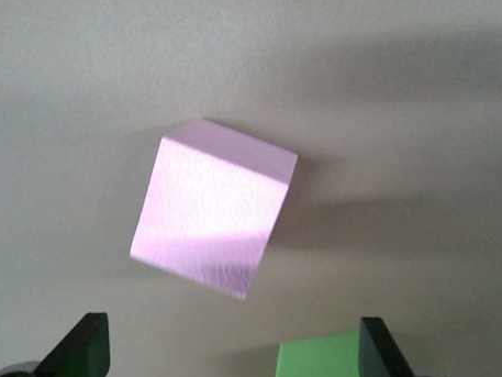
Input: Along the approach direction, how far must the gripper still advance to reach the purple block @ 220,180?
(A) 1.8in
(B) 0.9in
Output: (B) 0.9in
